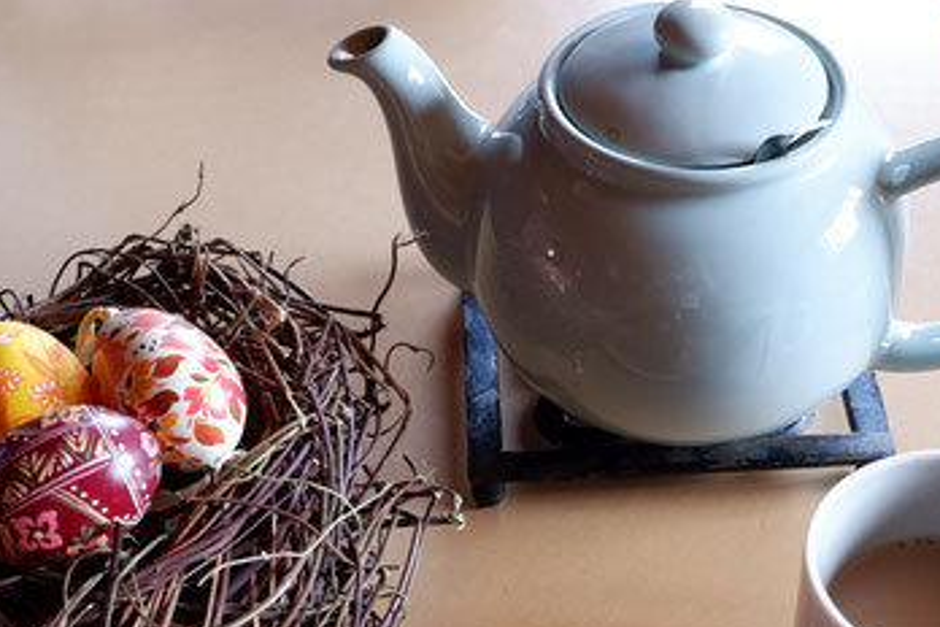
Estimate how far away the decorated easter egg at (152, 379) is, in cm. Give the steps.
Edges: (88, 312), (238, 451)
Physical size ≈ 7.5 cm
Size in pixels = √((238 − 88)² + (451 − 312)²) = 205 px
Focal length ≈ 1520 px
Distance = focal length × physical size / size in pixels = 1520 × 7.5 / 205 = 55.6 cm
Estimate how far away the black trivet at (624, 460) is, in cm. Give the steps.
Edges: (464, 403), (880, 387)
Physical size ≈ 18.6 cm
Size in pixels = √((880 − 464)² + (403 − 387)²) = 416 px
Distance = focal length × physical size / size in pixels = 1520 × 18.6 / 416 = 68.0 cm
